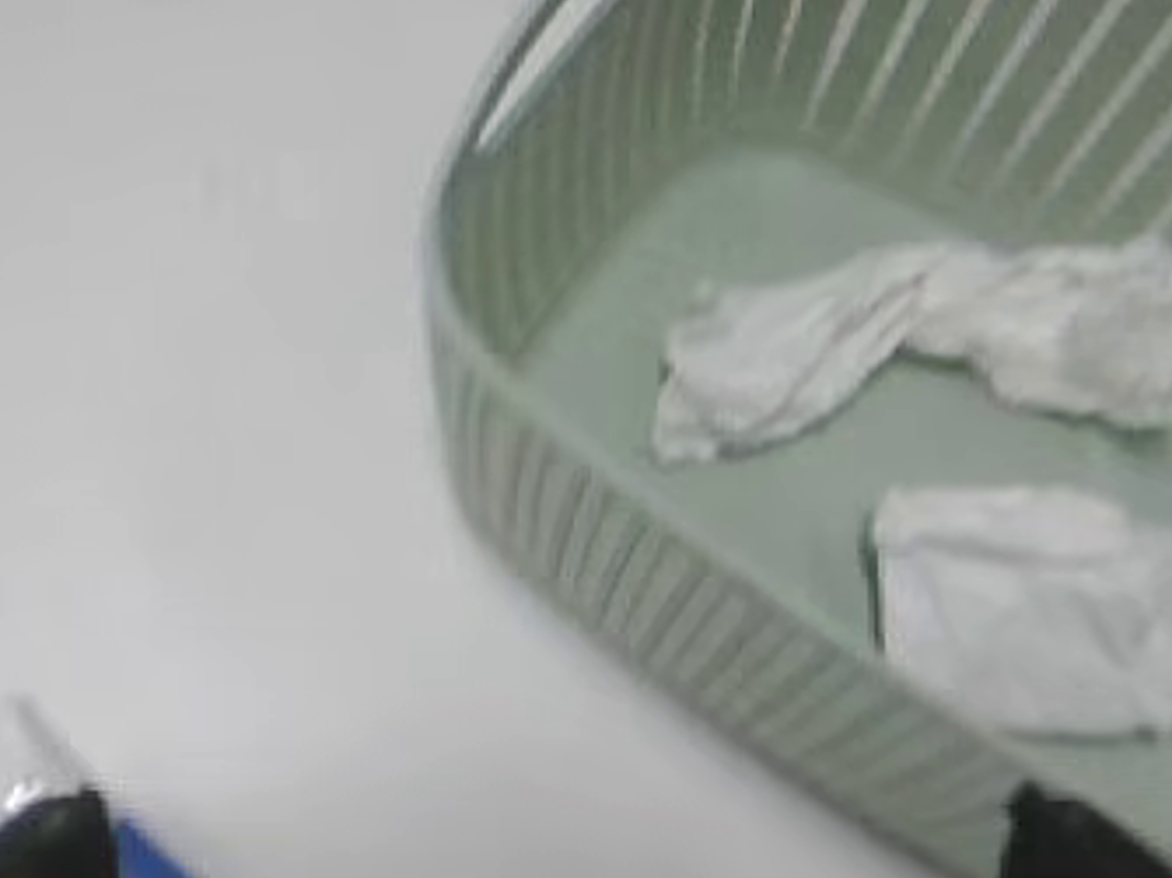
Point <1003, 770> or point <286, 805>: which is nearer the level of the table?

Point <286, 805>

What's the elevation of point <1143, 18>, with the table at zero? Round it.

Around 4 in

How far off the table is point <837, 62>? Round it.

Around 2 in

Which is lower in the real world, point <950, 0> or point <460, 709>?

Point <460, 709>

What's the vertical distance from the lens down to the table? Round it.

Around 12 in

